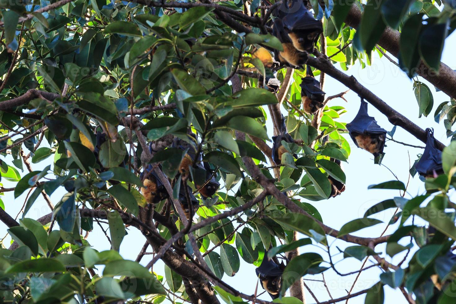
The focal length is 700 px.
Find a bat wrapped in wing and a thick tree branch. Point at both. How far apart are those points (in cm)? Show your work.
Bat wrapped in wing: at (367, 131), depth: about 304.1 cm
Thick tree branch: at (370, 98), depth: about 285.2 cm
Difference in the image plane: about 13.5 cm
Depth difference = 304.1 - 285.2 = 18.9 cm
Total distance = sqrt(difference in the image plane^2 + depth difference^2) = sqrt(13.5^2 + 18.9^2) = 23.2 cm
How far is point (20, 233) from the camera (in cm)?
224.5
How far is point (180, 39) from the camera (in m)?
2.153
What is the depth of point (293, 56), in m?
2.578
